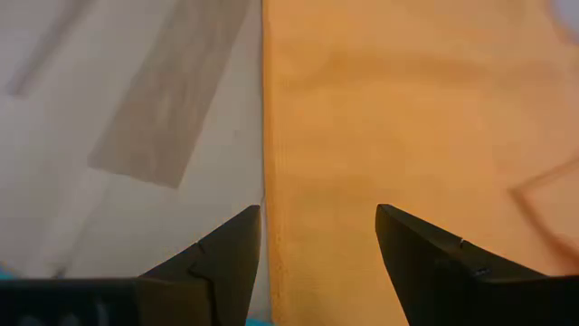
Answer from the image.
- distance camera to pixel [429, 265]: 7.4 cm
- sensor-to-pixel [430, 257] distance: 7.3 cm
- lens-to-pixel [560, 107] distance: 23.6 cm
- pixel [18, 62] depth from viewpoint: 15.4 cm
- depth of pixel [252, 38]: 19.5 cm
- pixel [429, 265] distance from pixel [491, 115]: 19.2 cm
- which nearer pixel [185, 234] vs pixel [491, 115]: pixel [185, 234]
